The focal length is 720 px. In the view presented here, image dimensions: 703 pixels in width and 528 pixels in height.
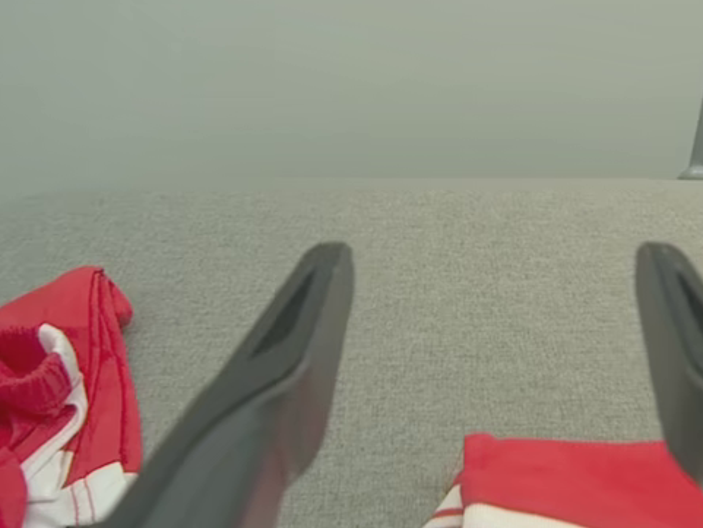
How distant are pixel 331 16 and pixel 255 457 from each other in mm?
679

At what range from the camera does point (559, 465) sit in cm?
23.4

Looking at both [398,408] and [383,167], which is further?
[383,167]

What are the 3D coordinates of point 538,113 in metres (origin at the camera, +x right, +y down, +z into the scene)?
(0.199, -0.161, 0.729)

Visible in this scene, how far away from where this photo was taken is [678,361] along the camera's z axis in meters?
0.081

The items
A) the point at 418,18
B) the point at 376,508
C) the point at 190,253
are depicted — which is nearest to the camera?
the point at 376,508

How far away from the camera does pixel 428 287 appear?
35.6 cm

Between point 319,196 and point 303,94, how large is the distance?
1.067 feet

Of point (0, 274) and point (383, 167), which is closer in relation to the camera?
point (0, 274)

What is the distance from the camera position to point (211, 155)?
798 millimetres

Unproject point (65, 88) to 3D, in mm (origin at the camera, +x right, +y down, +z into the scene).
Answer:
(-293, -183, 773)

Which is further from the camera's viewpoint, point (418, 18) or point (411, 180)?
point (418, 18)

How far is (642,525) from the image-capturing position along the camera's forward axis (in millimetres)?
220

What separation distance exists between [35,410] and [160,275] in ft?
0.377

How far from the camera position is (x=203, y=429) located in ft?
0.250

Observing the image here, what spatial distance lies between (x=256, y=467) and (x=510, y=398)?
8.99 inches

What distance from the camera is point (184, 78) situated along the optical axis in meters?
0.753

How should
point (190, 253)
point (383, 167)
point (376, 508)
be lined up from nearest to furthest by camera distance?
1. point (376, 508)
2. point (190, 253)
3. point (383, 167)

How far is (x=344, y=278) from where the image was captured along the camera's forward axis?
100mm

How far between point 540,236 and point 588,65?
15.04 inches

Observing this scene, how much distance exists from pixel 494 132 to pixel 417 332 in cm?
47.1

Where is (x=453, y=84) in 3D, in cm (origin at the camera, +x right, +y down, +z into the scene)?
(10.7, -18.8, 72.4)

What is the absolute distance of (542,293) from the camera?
0.344 m
